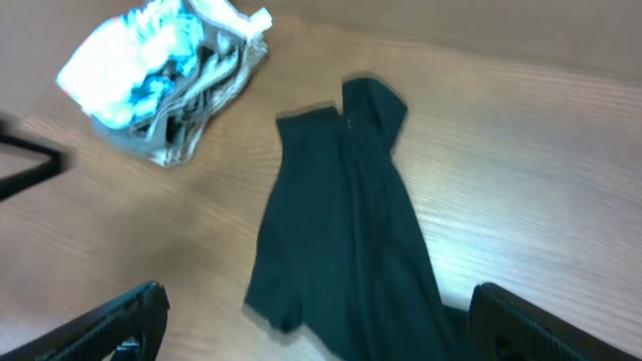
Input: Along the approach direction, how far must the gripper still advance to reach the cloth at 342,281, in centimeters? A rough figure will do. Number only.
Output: 25
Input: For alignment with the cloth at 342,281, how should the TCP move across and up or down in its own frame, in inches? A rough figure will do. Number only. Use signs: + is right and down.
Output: (1, 9)
